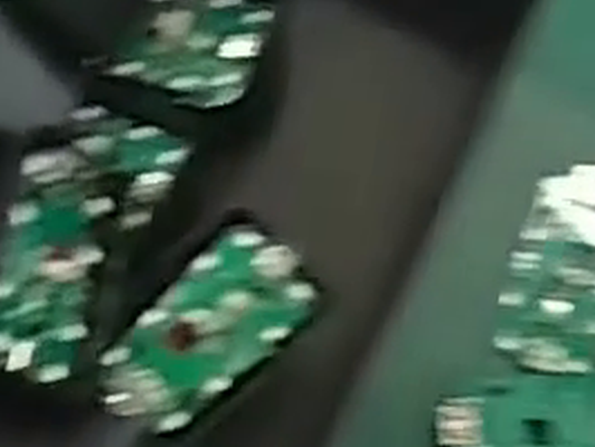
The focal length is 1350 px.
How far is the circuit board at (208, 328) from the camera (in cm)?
38.3
